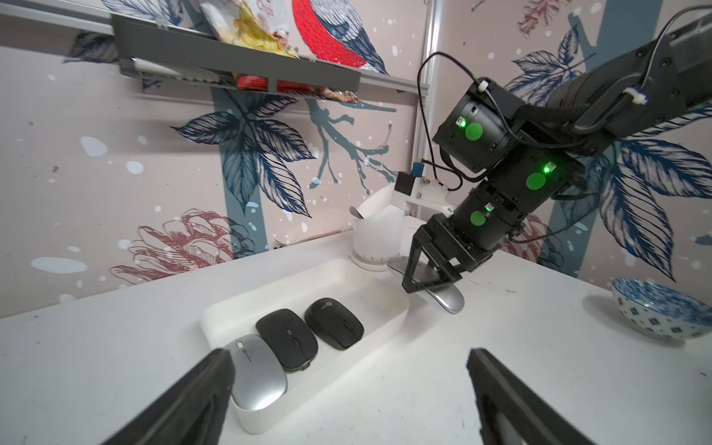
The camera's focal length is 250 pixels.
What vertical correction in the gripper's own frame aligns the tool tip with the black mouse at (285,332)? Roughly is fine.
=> The TCP, moving up or down in the tool frame to center on the black mouse at (285,332), needs to go 0.20 m down.
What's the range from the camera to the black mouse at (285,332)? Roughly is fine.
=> I'd estimate 0.35 m.
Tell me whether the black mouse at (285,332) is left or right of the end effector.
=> Left for the black mouse at (285,332).
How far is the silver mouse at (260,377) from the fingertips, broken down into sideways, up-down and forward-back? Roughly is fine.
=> 0.10 m left, 0.19 m down and 0.11 m forward from the fingertips.
